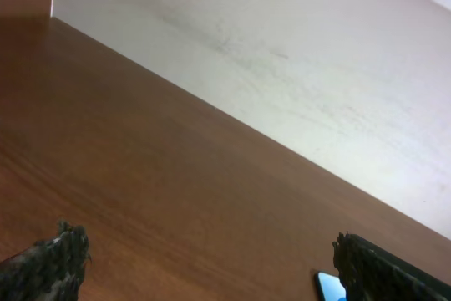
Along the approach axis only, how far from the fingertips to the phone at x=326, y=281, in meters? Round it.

0.16

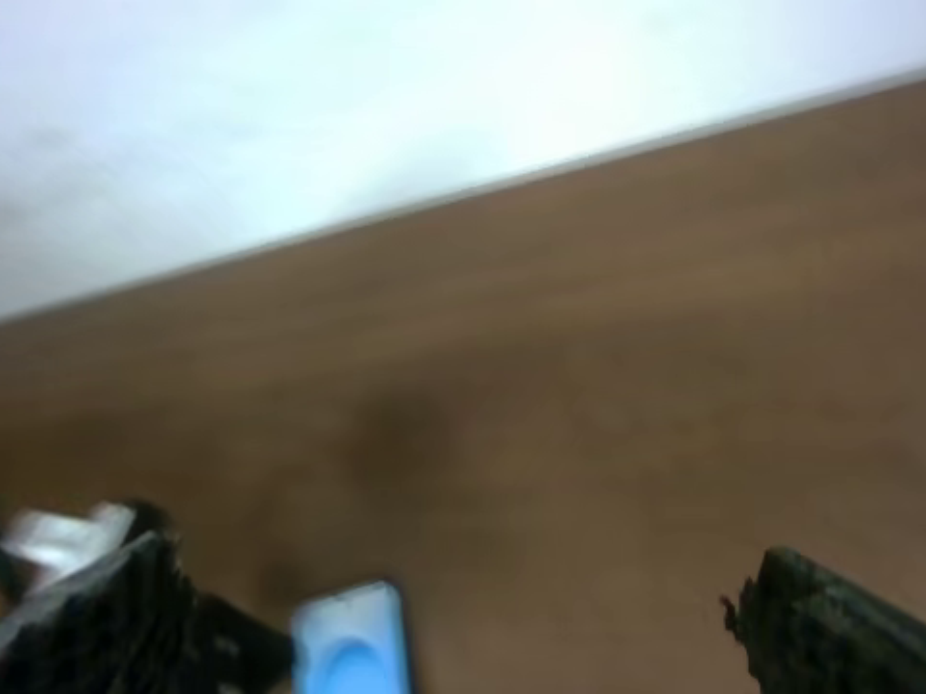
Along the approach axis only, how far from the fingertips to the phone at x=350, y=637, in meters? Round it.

0.20

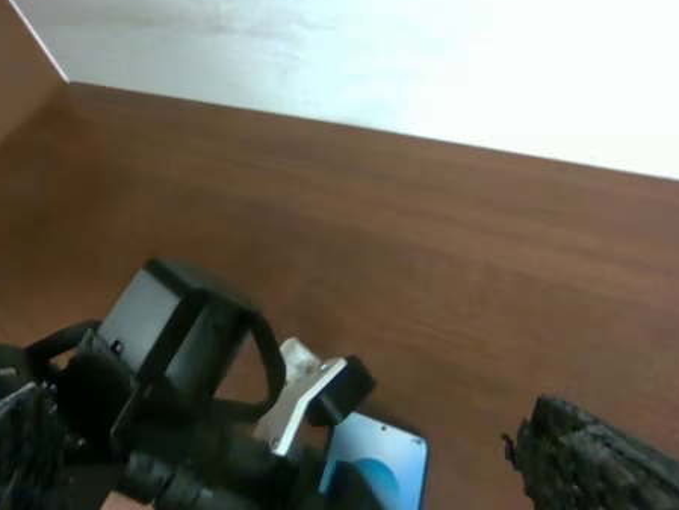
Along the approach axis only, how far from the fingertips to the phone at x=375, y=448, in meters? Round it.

0.20

